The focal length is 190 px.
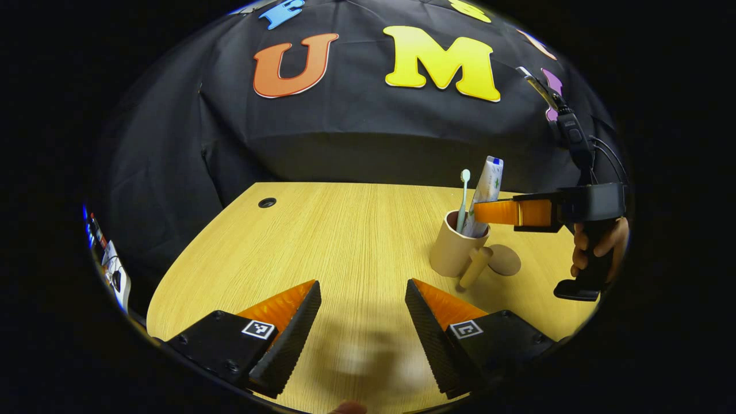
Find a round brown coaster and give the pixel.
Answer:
[505,260]

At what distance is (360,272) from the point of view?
10.55 inches

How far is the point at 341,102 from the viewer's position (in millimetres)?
415

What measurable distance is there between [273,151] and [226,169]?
0.23 metres

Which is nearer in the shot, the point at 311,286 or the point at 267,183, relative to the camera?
the point at 311,286

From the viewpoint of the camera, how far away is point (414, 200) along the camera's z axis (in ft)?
1.52

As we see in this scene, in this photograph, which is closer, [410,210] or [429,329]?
[429,329]

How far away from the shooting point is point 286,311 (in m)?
0.09

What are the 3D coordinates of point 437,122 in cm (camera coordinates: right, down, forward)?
(19.4, -27.7, 42.4)

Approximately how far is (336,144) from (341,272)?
396 millimetres

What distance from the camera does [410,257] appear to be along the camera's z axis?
297 mm

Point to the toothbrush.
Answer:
[462, 215]

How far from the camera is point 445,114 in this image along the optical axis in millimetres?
406

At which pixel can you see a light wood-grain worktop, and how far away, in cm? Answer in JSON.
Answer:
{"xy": [344, 241], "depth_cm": 32.7}

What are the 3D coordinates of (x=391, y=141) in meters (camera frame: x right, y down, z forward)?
(0.069, -0.221, 0.475)

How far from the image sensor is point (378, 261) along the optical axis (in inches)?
11.35

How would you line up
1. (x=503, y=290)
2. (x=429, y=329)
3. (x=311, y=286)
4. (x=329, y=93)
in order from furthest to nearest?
(x=329, y=93) > (x=503, y=290) > (x=311, y=286) > (x=429, y=329)

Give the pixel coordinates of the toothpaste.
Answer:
(486,193)

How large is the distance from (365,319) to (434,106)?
549 mm

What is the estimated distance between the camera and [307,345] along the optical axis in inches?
6.25

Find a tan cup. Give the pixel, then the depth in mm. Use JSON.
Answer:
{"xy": [451, 253], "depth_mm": 232}

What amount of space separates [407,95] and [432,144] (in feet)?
0.57
